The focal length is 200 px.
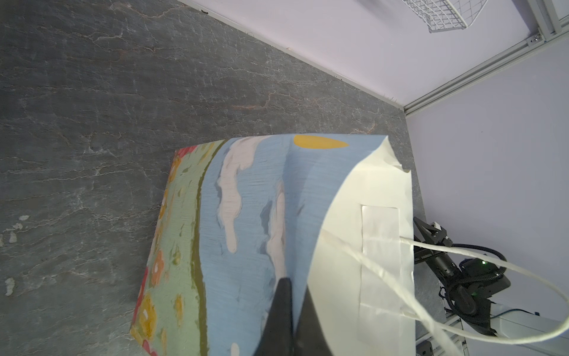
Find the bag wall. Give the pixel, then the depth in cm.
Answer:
(246, 200), 11.7 cm

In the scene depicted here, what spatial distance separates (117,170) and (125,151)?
0.029m

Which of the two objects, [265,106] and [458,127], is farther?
[458,127]

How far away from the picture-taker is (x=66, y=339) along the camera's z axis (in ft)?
0.747

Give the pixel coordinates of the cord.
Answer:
[461,252]

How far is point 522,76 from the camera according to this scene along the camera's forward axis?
0.577 m

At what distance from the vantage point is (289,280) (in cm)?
8.7

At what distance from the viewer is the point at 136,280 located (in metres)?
0.270

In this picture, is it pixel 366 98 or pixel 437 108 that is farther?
pixel 437 108

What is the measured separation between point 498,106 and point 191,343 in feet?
2.982

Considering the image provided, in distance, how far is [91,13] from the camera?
1.035ft

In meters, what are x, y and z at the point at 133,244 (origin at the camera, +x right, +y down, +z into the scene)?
(-0.213, 0.089, 0.277)

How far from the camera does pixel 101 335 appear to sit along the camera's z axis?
0.242m

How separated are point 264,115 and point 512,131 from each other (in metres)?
0.726

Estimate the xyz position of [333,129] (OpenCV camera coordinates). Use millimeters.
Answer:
(128, -118, 551)

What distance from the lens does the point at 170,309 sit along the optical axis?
0.154 meters

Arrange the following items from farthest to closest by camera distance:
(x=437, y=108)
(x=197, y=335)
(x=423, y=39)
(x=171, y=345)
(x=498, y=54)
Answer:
1. (x=437, y=108)
2. (x=498, y=54)
3. (x=423, y=39)
4. (x=171, y=345)
5. (x=197, y=335)

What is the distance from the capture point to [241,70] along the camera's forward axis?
0.439 m

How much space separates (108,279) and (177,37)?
0.392 m
